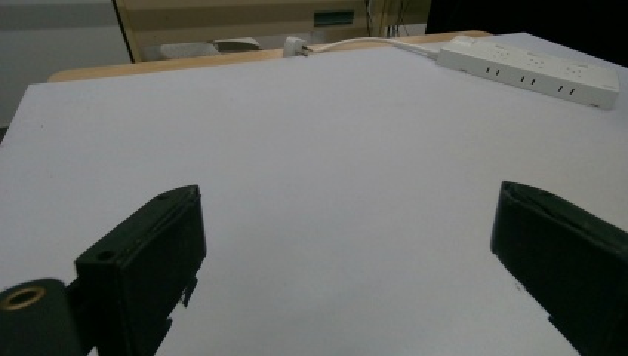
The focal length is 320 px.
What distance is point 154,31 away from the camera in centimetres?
127.3

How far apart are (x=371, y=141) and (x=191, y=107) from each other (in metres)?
0.19

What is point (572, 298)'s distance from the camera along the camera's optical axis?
0.07 m

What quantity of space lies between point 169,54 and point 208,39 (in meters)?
0.18

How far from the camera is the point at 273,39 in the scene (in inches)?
60.20

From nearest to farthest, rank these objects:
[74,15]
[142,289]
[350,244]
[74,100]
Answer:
[142,289] → [350,244] → [74,100] → [74,15]

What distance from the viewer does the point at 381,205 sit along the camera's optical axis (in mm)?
239

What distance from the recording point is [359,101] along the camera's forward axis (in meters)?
0.36

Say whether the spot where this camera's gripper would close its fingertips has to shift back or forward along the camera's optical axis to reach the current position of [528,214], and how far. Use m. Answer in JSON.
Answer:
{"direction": "back", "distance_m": 0.037}

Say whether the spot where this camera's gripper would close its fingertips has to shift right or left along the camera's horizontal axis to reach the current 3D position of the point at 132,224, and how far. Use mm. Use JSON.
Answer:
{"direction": "left", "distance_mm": 49}

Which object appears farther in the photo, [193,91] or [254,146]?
[193,91]

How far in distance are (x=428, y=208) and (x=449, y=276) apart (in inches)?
2.29

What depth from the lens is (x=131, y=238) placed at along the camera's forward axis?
0.211 feet

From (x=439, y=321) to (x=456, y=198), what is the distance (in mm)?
107

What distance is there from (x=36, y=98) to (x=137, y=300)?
39.3 centimetres

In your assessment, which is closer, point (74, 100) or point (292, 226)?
point (292, 226)

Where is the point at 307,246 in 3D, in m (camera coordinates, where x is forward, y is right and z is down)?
(0.206, -0.004, 0.044)

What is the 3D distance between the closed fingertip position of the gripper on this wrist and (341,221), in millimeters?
113

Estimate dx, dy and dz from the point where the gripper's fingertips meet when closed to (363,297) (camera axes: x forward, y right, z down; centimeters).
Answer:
(6.7, 1.8, 6.0)

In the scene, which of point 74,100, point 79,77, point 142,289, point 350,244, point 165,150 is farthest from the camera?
point 79,77

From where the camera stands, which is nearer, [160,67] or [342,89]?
[342,89]

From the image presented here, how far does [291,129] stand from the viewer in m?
0.31

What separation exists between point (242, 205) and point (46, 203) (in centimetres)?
13.7

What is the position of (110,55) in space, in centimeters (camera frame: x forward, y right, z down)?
(122.5, -78.4, -47.1)

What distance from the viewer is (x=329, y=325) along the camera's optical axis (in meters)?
0.17

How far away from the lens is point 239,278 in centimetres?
18.7

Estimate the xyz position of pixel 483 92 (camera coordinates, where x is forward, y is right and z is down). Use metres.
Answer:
(0.403, 0.213, -0.108)
